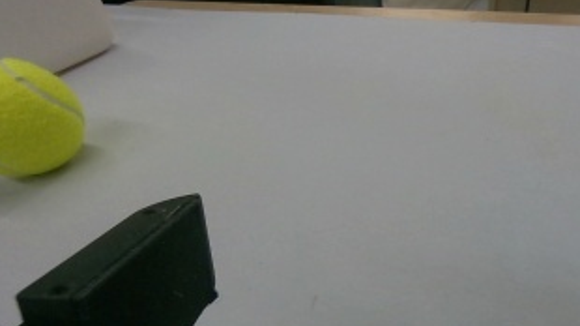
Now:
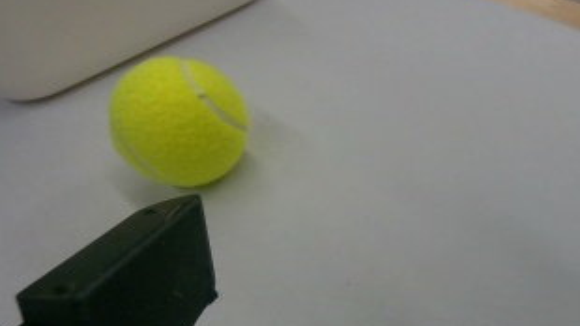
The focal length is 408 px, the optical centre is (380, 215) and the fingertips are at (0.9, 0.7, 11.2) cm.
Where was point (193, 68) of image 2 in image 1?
[11, 62]
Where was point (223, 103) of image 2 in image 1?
[45, 86]
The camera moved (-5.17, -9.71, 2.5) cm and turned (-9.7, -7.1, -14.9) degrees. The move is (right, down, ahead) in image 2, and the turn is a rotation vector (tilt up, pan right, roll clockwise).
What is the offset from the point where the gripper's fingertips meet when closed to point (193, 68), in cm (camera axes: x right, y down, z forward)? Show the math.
In image 1: (11, 62)
Lens distortion: small
Without the rotation = (11, 62) rotated by (9.7, 7.1, 14.9) degrees = (122, -90)
Disparity in y = -90 - 68 = -158 px
Pixels from centre = -90 - 215 = -305 px
Depth = (focal length · move down - pixels from centre · move ahead) / disparity = (408 · (-9.71) - (-305) · 2.5) / (-158) = (-3961.68 - (-762.5)) / (-158) = -3199.18 / (-158) = 20.2 cm
Right of the camera = (x - centre x) · depth / focal length = (193 - 380) · 20.2 / 408 = -9.3 cm
Down from the camera = (y - centre y) · depth / focal length = (68 - 215) · 20.2 / 408 = -7.3 cm
Offset = (right, down, depth) - fingertips = (-9.3, -7.3, 20.2) - (0.9, 0.7, 11.2) = (-10.2, -8.0, 9.0) cm
Between the fingers? no
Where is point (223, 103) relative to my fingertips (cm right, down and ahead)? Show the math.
In image 1: (45, 86)
Lens distortion: small
Without the rotation = (45, 86) rotated by (9.7, 7.1, 14.9) degrees = (149, -57)
Disparity in y = -57 - 103 = -160 px
Pixels from centre = -57 - 215 = -272 px
Depth = (focal length · move down - pixels from centre · move ahead) / disparity = (408 · (-9.71) - (-272) · 2.5) / (-160) = (-3961.68 - (-680)) / (-160) = -3281.68 / (-160) = 20.5 cm
Right of the camera = (x - centre x) · depth / focal length = (223 - 380) · 20.5 / 408 = -7.9 cm
Down from the camera = (y - centre y) · depth / focal length = (103 - 215) · 20.5 / 408 = -5.6 cm
Offset = (right, down, depth) - fingertips = (-7.9, -5.6, 20.5) - (0.9, 0.7, 11.2) = (-8.8, -6.3, 9.3) cm
Between the fingers? no
